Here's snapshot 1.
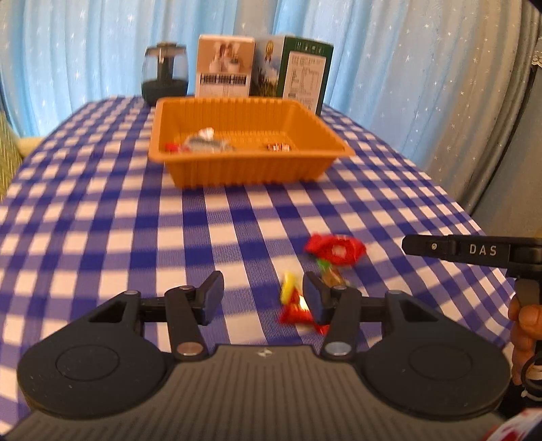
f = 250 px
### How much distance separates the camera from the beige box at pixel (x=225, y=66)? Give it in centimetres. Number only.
52

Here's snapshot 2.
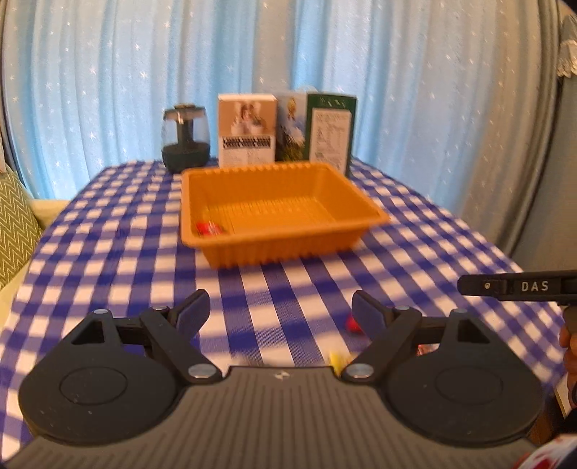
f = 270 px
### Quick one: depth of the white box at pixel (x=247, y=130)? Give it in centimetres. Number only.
59

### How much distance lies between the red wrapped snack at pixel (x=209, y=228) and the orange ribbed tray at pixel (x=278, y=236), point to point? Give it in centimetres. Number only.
9

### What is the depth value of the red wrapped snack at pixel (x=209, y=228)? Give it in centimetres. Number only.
33

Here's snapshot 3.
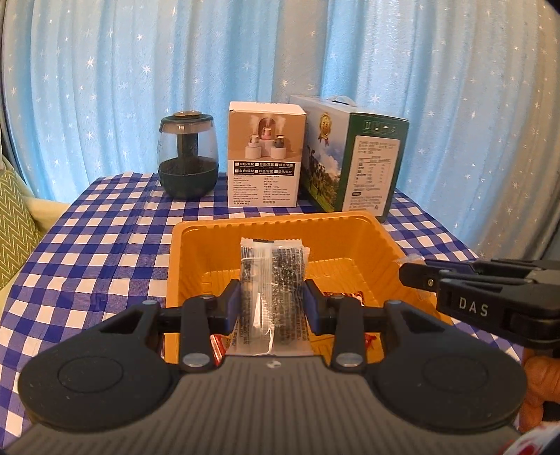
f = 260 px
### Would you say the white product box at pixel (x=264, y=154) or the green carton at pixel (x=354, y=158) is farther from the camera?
white product box

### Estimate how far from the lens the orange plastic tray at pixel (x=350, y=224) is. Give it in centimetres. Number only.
36

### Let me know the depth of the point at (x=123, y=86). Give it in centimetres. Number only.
65

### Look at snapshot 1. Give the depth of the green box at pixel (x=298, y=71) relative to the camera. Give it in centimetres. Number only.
49

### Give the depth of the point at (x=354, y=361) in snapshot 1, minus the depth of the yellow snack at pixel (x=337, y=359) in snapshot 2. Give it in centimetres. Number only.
-17

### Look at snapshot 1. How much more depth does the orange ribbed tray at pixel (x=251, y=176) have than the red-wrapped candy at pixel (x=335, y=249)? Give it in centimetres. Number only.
9

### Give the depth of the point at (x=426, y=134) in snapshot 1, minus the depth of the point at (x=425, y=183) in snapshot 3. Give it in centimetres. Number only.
18

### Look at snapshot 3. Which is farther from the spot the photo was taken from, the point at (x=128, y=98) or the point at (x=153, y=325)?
point at (x=128, y=98)

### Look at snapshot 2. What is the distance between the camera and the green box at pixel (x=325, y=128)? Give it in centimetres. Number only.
55

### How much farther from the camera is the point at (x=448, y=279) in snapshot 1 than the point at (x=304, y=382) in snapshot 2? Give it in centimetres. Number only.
20

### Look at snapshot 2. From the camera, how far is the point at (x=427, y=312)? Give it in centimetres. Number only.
28

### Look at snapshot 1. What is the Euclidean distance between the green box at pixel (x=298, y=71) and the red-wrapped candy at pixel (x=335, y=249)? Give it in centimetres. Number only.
43

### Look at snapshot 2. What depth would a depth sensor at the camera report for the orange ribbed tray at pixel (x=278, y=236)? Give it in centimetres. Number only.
31

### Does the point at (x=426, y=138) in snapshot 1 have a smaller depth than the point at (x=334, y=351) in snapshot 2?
nope

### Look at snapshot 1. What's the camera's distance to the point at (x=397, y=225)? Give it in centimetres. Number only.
32

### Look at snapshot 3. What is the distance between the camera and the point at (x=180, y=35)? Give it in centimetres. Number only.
57

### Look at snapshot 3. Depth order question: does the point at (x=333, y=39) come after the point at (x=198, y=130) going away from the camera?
yep

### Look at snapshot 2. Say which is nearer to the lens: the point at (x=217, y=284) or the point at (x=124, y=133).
point at (x=217, y=284)

